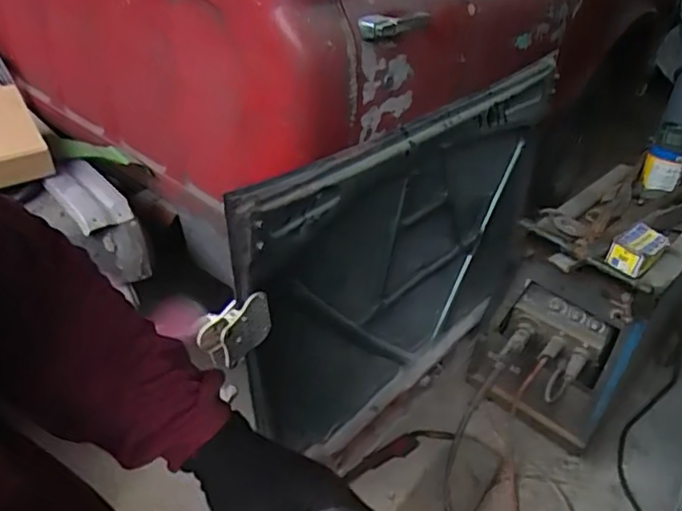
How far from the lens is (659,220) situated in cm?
144.8

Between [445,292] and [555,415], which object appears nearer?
[555,415]

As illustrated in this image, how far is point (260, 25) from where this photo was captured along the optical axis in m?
1.036

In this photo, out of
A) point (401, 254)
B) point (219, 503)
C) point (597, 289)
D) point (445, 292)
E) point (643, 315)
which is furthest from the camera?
point (445, 292)

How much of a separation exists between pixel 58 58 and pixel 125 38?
32.9 cm

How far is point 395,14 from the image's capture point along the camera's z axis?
112.3 cm

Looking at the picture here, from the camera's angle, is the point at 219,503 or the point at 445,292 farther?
the point at 445,292

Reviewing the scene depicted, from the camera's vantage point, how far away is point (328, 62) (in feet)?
3.440

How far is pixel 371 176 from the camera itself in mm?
1258

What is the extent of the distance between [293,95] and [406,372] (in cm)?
91.3

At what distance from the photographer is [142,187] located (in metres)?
1.577

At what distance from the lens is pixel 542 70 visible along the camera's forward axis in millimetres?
1654

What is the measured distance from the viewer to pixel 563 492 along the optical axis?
1.610m

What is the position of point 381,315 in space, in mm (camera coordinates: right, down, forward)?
(104, 154, 1542)

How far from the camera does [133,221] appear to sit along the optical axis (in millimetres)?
1301

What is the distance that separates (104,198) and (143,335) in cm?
92.2

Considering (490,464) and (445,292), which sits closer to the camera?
(490,464)

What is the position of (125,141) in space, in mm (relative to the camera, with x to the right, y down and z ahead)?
(-556, -295, 1590)

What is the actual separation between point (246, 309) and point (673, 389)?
1.470 metres

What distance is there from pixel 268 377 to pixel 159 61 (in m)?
0.724

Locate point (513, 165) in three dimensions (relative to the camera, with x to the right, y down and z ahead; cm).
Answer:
(51.9, -27.1, 178.0)

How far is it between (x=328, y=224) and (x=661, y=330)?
1394mm

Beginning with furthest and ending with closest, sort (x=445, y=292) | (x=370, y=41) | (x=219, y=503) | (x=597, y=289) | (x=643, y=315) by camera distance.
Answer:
(x=445, y=292), (x=597, y=289), (x=643, y=315), (x=370, y=41), (x=219, y=503)
